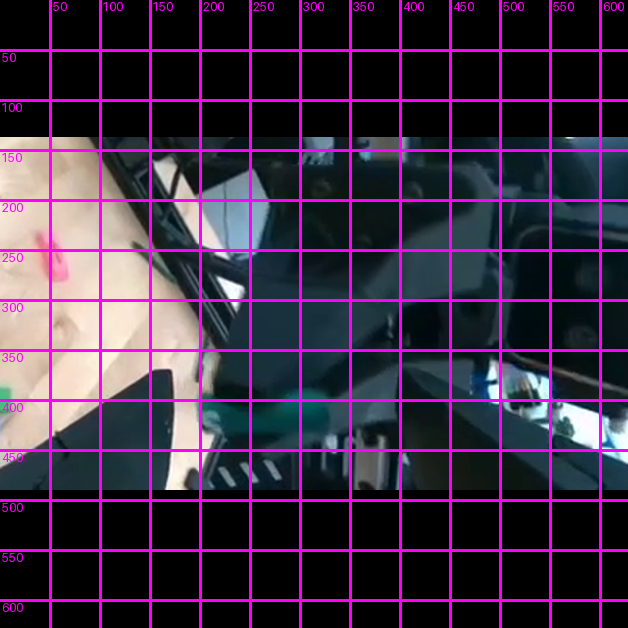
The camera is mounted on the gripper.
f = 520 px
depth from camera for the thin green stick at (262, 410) 99 millimetres
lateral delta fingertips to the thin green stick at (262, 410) left by 6 millimetres
